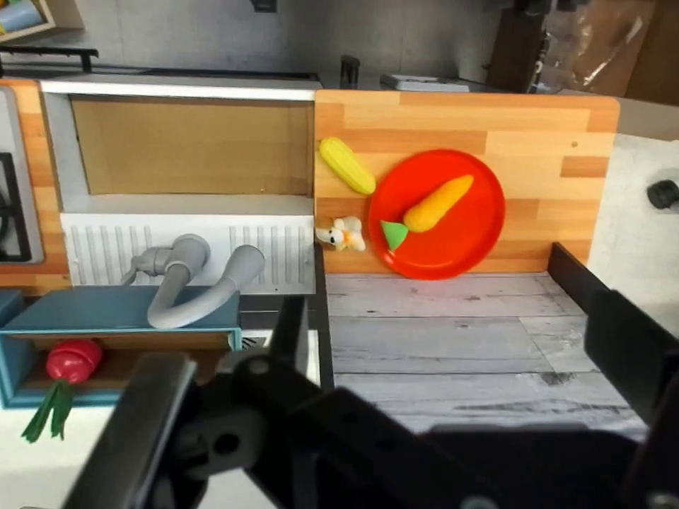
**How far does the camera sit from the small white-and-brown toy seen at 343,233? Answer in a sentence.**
The small white-and-brown toy seen at 343,233 has a depth from the camera of 67.9 cm.

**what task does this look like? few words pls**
Moving toy food around a play kitchen

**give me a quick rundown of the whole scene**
It's a toy kitchen seen from above, with a grey faucet and sink on the left and a wood-pattern counter on the right. An orange carrot-like toy sits on a red plate, with a yellow corn-like toy and a small white-and-brown toy nearby. A red toy with green leaves lies in a blue compartment at lower left, and black gripper parts fill the bottom of the view.

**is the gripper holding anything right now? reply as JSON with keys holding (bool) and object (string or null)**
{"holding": false, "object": null}

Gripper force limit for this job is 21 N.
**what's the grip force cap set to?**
The gripper force limit is 21 N.

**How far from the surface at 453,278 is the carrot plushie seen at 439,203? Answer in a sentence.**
A straight line from the carrot plushie seen at 439,203 to the surface at 453,278 would be 11.4 cm long.

